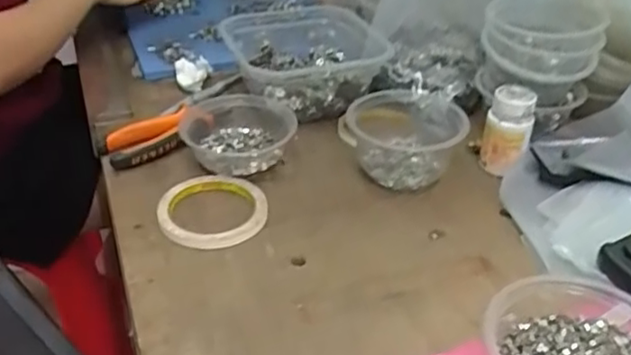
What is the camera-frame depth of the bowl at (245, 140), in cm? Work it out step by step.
Edges: (178, 132), (296, 132)
Actual size across the line of sight ≈ 12.3 cm
Size in pixels = 296 − 178 = 118 px
Focal length ≈ 640 px
Depth = focal length × actual size / size in pixels = 640 × 12.3 / 118 = 66.7 cm
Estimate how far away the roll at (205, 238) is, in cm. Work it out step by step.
Edges: (156, 212), (268, 212)
Actual size across the line of sight ≈ 10.3 cm
Size in pixels = 268 − 156 = 112 px
Depth = focal length × actual size / size in pixels = 640 × 10.3 / 112 = 58.9 cm
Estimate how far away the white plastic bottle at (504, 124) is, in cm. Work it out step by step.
Edges: (519, 85), (496, 176)
Actual size across the line of sight ≈ 9.3 cm
Size in pixels = √((519 − 496)² + (176 − 85)²) = 94 px
Depth = focal length × actual size / size in pixels = 640 × 9.3 / 94 = 63.3 cm
